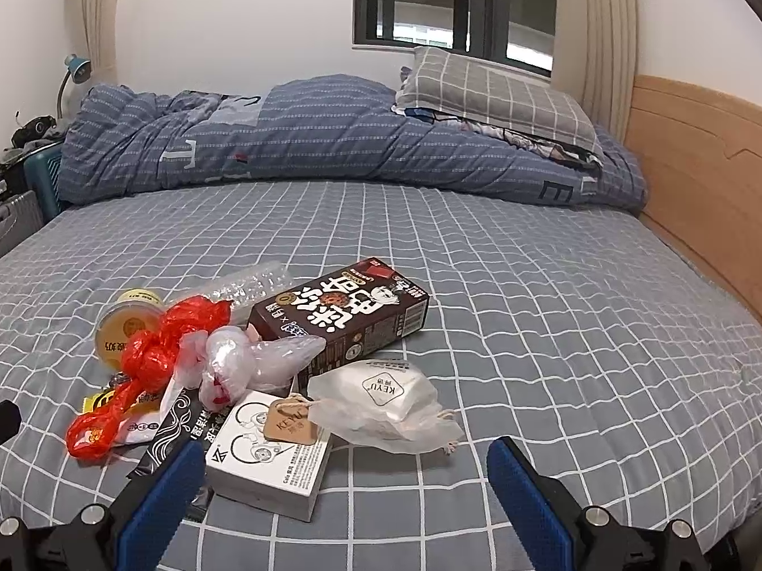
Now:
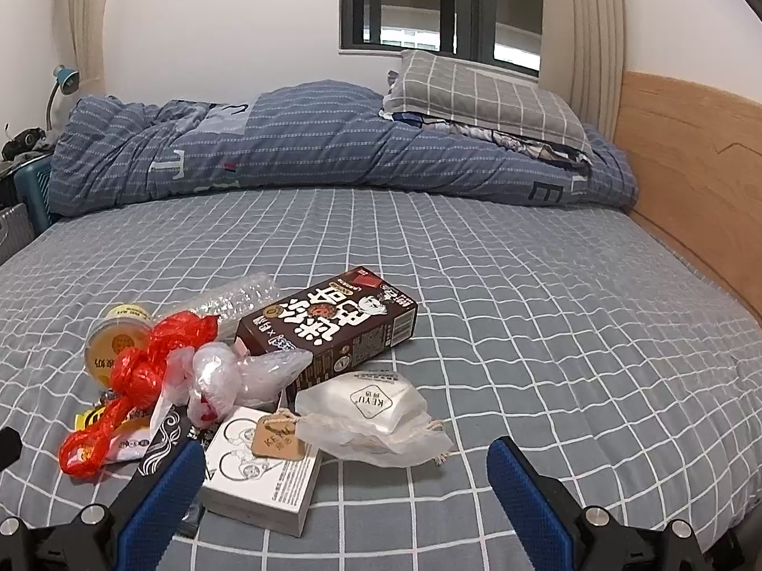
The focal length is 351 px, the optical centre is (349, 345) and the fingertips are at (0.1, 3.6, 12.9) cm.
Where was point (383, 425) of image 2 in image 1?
[394, 413]
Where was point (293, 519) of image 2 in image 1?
[304, 502]
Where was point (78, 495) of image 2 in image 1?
[84, 478]
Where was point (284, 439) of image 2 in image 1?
[297, 423]
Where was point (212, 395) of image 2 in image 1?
[225, 377]
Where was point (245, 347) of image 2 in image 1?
[257, 333]
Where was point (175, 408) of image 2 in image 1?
[186, 391]
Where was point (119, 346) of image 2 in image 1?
[131, 329]
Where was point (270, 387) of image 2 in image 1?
[283, 372]
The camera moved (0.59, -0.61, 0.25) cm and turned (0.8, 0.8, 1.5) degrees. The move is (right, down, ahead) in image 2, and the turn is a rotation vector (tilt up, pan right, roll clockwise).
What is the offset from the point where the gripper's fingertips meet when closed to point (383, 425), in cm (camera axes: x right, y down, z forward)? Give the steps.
Match in image 1: (394, 413)
Lens distortion: small
With the camera's turn undone = (394, 413) rotated by (-0.8, -0.8, -1.5) degrees = (391, 417)
Disparity in x = 391 - 383 = 8 px, too small to triangulate
Estimated depth ≈ 24.4 cm
Right of the camera = (x - centre x) × depth / focal length = (383 - 349) × 24.4 / 351 = 2.4 cm
Down from the camera = (y - centre y) × depth / focal length = (425 - 345) × 24.4 / 351 = 5.6 cm
From the fingertips = (right, down, depth) - fingertips = (2.4, 5.6, 24.4) - (0.1, 3.6, 12.9) = (2.3, 2.0, 11.5) cm
If I closed now, would that point be between the fingertips? no
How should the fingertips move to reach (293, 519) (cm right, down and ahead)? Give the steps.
Match in image 1: (304, 502)
Lens distortion: too large to triangulate
Estimated depth ≈ 18.6 cm
Right of the camera ≈ -3.3 cm
Down from the camera ≈ 10.2 cm
From the fingertips = (right, down, depth) - fingertips = (-3.3, 10.2, 18.6) - (0.1, 3.6, 12.9) = (-3.4, 6.6, 5.7) cm
If I closed now, would that point be between the fingertips? no
